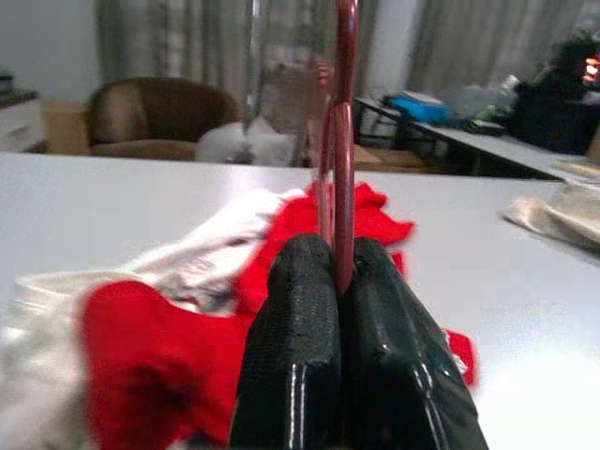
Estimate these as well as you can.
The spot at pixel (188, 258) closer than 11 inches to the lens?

no

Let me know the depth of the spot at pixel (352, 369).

It's about 62 millimeters away.

